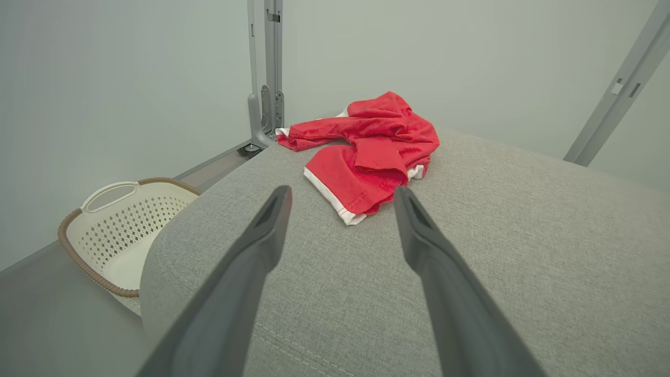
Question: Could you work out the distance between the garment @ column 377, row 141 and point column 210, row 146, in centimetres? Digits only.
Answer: 58.9

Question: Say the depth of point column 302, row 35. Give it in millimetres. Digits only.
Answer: 774

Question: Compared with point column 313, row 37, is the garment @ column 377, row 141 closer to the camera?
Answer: Yes.

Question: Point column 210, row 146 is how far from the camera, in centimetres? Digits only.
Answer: 73.3

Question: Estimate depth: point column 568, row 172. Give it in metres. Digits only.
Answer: 0.372

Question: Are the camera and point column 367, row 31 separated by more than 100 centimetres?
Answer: No.

